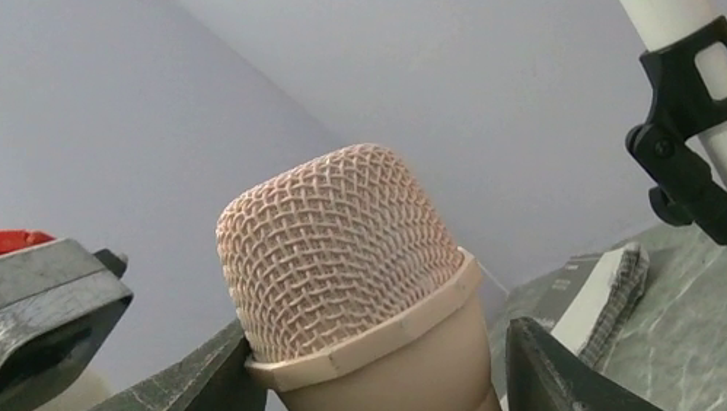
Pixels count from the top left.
[request] the point at (592, 233) vs the point at (389, 325), which is further away
[reply] The point at (592, 233)
[request] Estimate the distance between the camera and the point at (35, 48).
[reply] Approximately 0.771m
[request] Say how far the point at (592, 233) is from the point at (555, 248).
[reply] Approximately 0.061m
[request] The point at (555, 248) is how far from the camera?
[reply] Approximately 0.771m
[request] The point at (228, 89) is how far from the camera?
[reply] Approximately 0.856m
[request] Estimate the camera's range to the point at (399, 264).
[reply] Approximately 0.108m
[request] From this vantage point, how far off is the point at (554, 108)?
[reply] Approximately 0.632m
